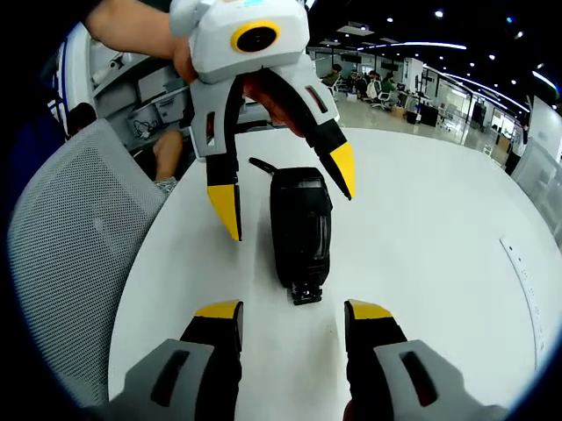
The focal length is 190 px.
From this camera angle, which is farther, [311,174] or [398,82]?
[398,82]

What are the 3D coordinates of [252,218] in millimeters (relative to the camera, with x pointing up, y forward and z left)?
(-4, 227, 44)

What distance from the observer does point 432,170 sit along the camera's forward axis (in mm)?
304

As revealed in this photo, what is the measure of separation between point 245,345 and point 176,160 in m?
0.906

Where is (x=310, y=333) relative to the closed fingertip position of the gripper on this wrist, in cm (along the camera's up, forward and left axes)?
(-3.4, 0.2, -1.4)

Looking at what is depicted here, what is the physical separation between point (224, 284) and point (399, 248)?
18.8 cm

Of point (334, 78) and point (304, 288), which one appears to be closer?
point (304, 288)

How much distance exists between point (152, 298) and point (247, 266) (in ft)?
0.382

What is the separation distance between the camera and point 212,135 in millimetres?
120

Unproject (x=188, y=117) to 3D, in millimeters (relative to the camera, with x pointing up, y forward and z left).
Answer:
(665, 1004, 675)

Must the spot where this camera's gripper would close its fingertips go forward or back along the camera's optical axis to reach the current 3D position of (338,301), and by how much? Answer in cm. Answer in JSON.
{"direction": "forward", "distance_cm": 2.1}

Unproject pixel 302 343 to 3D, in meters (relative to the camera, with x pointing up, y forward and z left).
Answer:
(-0.102, 0.122, -0.011)

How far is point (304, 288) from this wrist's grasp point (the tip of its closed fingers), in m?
0.021

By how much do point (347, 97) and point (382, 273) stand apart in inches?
225.26

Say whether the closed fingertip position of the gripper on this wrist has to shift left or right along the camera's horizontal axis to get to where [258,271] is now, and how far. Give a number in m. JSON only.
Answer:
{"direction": "left", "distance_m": 0.033}

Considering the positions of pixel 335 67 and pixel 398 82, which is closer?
pixel 335 67

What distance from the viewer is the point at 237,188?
139 mm

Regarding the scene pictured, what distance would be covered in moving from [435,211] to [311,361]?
0.846 ft

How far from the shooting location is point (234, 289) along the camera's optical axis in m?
0.160

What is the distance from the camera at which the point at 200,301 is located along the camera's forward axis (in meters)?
0.149

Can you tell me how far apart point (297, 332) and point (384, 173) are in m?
0.284

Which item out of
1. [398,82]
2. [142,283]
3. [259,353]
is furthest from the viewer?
[398,82]

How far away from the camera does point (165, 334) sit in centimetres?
12.0

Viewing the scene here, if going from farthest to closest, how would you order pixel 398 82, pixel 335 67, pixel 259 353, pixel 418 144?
pixel 398 82
pixel 335 67
pixel 418 144
pixel 259 353

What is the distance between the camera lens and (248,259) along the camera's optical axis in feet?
0.605

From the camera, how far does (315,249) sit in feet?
0.439

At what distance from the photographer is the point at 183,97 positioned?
94.5cm
